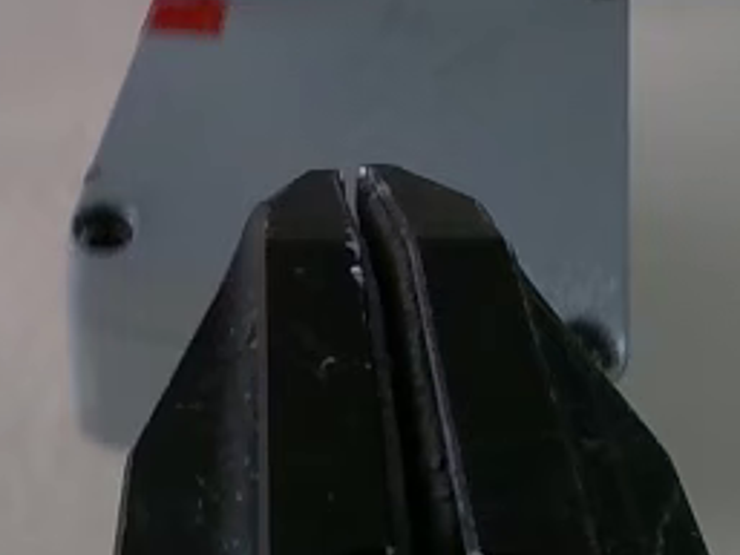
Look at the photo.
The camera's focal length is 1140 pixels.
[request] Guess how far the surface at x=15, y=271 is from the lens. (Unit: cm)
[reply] Close to 19.8 cm.
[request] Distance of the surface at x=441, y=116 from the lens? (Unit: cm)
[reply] 16.0 cm, roughly.
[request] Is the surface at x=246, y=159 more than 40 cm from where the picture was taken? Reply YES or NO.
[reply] NO
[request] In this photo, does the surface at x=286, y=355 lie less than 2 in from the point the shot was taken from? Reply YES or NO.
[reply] NO
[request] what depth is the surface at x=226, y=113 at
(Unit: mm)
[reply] Approximately 154 mm.
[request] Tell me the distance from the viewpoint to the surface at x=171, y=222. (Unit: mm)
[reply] About 143 mm from the camera.
